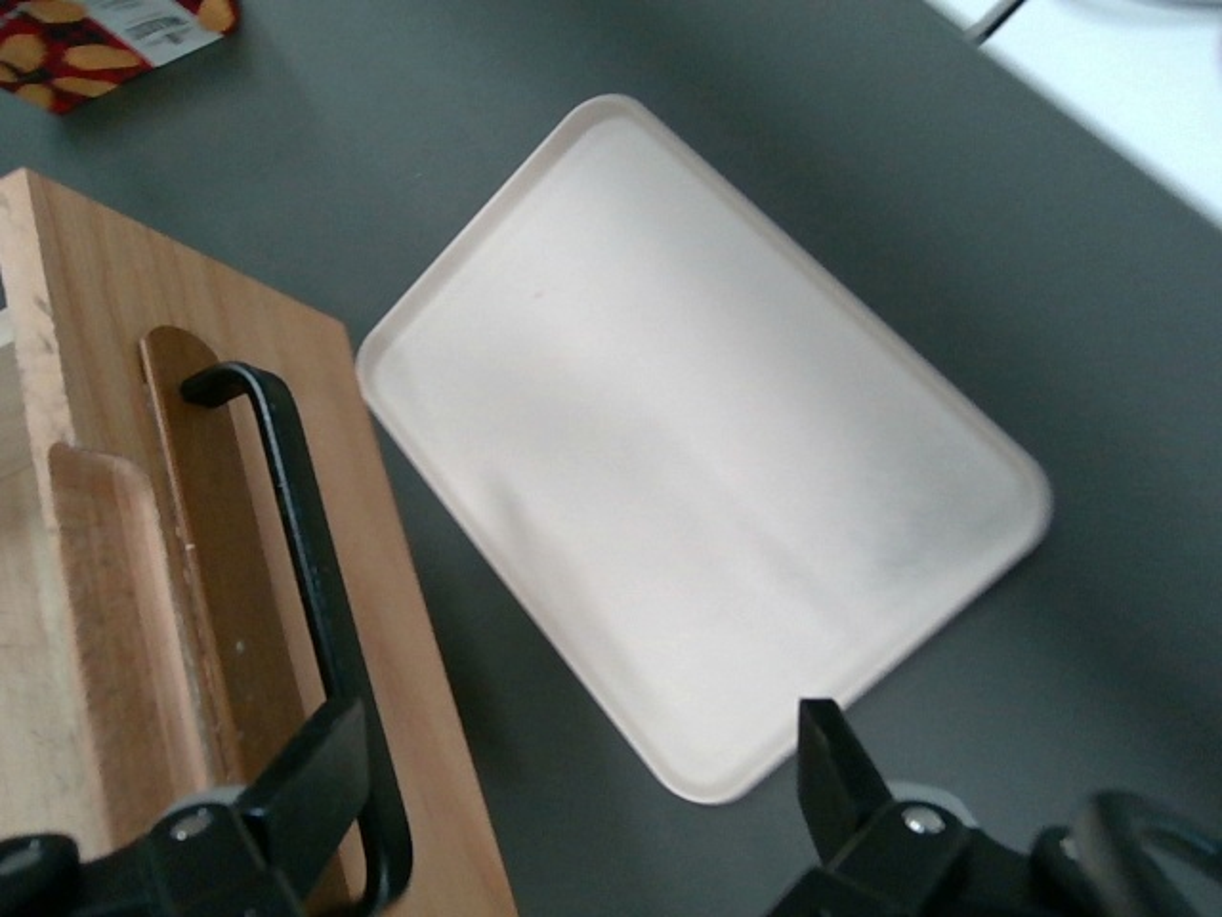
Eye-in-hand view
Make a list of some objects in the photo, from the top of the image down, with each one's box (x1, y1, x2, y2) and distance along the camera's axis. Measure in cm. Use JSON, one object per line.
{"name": "white rectangular tray", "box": [359, 97, 1050, 802], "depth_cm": 44.5}
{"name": "wooden box", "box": [0, 172, 514, 917], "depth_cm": 18.9}

